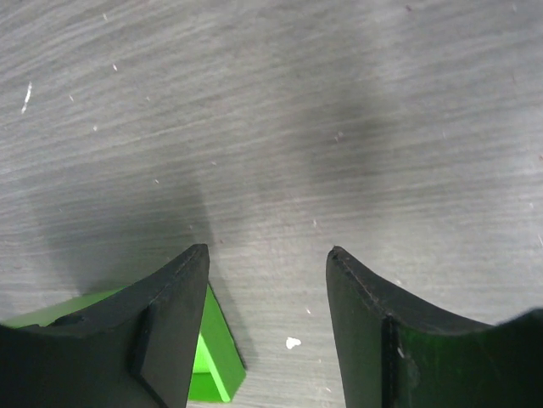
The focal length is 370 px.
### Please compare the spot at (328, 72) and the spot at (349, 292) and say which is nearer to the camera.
spot at (349, 292)

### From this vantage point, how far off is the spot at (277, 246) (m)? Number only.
0.211

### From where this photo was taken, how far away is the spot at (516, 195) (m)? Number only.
0.159

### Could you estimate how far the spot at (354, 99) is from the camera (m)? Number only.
0.172

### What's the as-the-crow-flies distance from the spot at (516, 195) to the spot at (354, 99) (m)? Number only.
0.083

